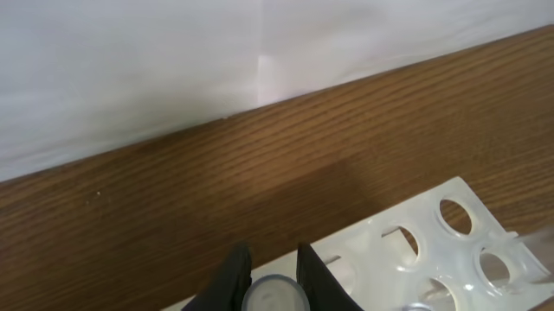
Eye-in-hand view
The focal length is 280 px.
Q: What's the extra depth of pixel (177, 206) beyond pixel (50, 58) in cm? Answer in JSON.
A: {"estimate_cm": 5.5}
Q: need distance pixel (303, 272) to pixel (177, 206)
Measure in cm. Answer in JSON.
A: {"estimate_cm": 16.2}
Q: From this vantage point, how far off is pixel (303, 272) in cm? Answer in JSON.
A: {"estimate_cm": 7.5}
